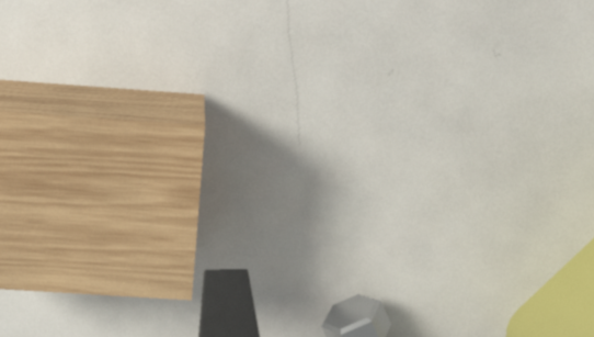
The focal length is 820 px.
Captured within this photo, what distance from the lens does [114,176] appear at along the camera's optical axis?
22.2 cm

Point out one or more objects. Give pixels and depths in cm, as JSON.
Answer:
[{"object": "block", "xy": [61, 188], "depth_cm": 22.1}]

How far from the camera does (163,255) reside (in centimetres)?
23.1

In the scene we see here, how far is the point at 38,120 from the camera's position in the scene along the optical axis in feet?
0.70

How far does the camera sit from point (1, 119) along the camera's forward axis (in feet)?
0.70

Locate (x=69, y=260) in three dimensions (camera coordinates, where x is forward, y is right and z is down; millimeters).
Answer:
(228, -64, 26)

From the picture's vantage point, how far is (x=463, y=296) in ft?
0.95

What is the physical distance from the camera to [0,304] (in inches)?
10.63

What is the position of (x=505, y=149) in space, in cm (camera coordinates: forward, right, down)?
(27.3, 6.8, -0.6)

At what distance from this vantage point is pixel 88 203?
0.22 meters

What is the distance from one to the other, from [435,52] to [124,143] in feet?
0.34

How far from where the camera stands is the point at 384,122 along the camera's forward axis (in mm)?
265
